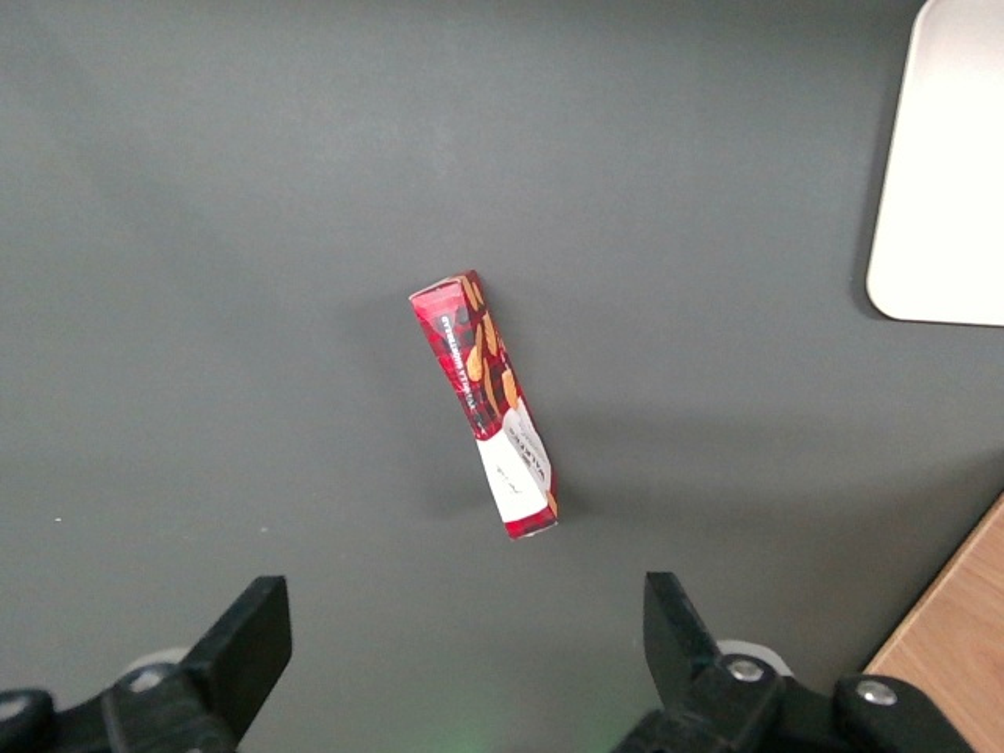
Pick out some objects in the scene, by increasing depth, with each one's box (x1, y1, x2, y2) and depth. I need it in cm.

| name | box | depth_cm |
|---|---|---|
| red snack box | [409, 270, 557, 540] | 44.4 |
| white plastic tray | [868, 0, 1004, 326] | 52.2 |
| brown wooden board | [866, 496, 1004, 753] | 53.6 |

